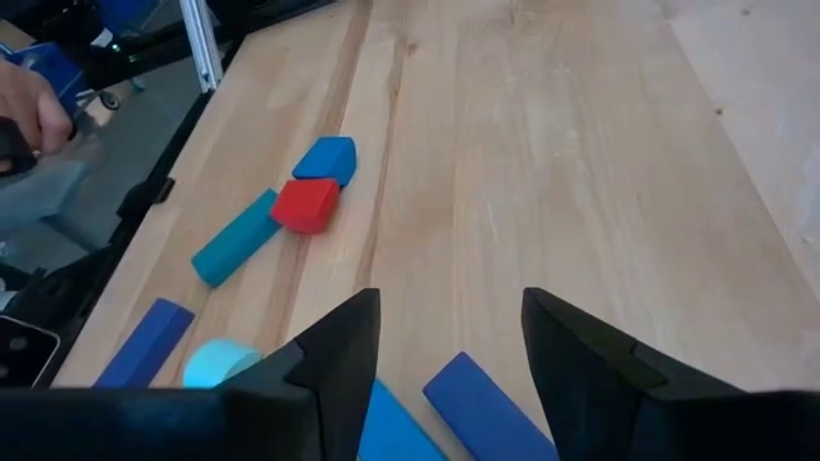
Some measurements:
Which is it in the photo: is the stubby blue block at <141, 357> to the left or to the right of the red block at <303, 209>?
Left

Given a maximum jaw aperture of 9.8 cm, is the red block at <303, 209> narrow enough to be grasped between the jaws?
Yes

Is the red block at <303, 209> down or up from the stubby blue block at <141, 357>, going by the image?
Up

